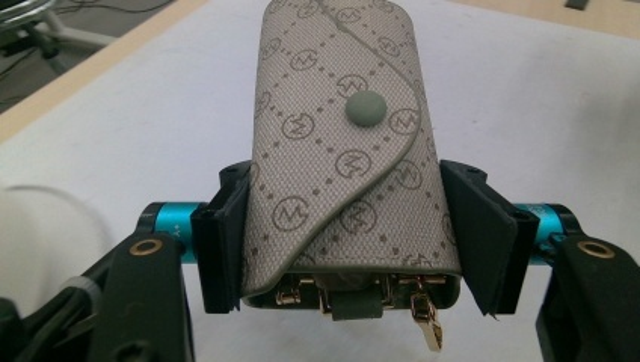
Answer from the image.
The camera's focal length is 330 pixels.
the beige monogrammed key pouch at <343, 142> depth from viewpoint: 8.6 centimeters
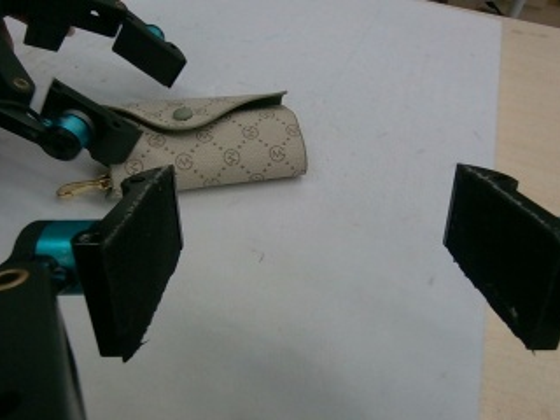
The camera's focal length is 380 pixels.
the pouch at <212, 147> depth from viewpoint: 19.5 centimeters
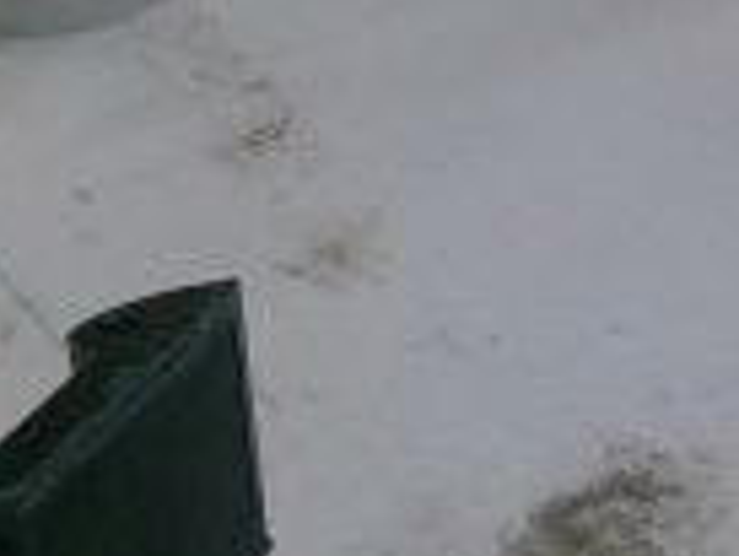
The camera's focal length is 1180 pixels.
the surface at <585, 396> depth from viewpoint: 17.6 centimeters
